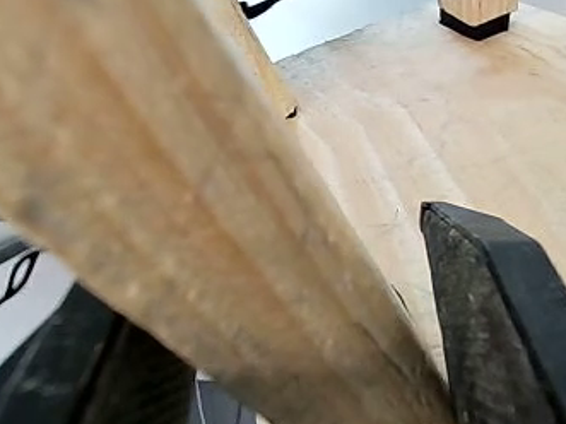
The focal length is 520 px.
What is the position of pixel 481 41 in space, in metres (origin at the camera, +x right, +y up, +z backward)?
(0.089, 0.076, -0.227)

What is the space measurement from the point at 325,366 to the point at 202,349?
1.6 cm

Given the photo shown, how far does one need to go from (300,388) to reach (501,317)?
2.8 cm

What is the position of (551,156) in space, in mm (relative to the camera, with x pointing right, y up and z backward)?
(75, 16, -142)

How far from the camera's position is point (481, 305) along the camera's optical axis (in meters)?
0.07

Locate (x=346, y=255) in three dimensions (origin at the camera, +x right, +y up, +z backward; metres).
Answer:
(0.008, -0.005, -0.062)

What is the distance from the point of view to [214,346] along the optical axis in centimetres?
6.5

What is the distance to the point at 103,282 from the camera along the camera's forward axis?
0.195ft

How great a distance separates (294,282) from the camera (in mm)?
61

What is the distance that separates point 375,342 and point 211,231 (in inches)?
1.08

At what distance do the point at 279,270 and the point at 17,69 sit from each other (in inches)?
1.31

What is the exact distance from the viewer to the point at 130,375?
6.3cm

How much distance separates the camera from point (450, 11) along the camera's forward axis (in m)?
0.24

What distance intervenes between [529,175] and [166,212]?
115mm

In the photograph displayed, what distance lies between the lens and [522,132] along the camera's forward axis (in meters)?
0.16

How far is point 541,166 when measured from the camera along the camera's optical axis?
14.0cm

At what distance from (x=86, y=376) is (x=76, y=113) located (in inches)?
1.12

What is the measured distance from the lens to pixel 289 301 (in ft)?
0.21
